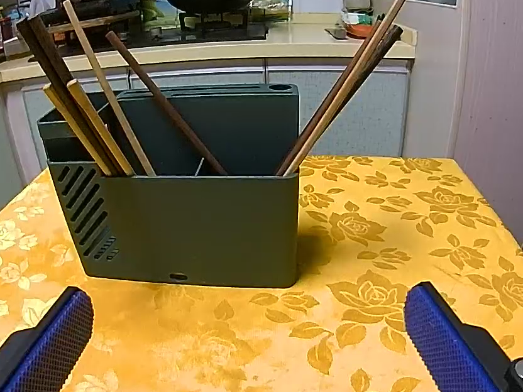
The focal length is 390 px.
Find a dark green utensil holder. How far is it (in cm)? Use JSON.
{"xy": [180, 225], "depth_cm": 31.4}
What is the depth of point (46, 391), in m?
0.077
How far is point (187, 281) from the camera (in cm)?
34.7
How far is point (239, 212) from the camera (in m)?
0.301
